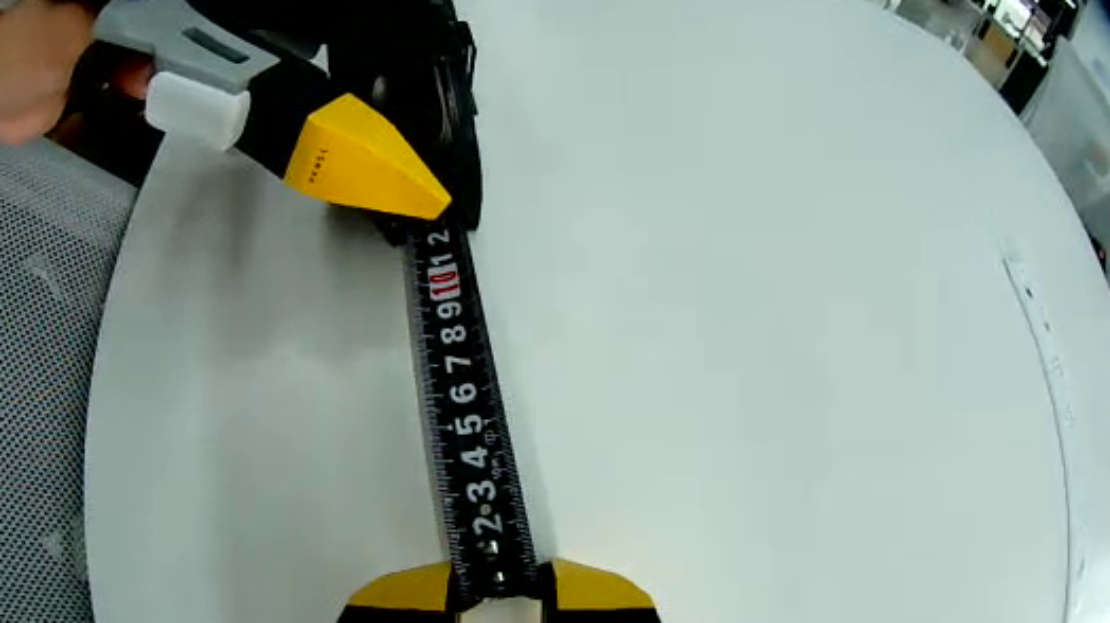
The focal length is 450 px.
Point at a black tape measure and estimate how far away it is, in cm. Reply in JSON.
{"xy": [481, 505], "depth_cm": 11.0}
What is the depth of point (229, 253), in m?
0.178
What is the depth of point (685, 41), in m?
0.222
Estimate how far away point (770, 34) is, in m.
0.233
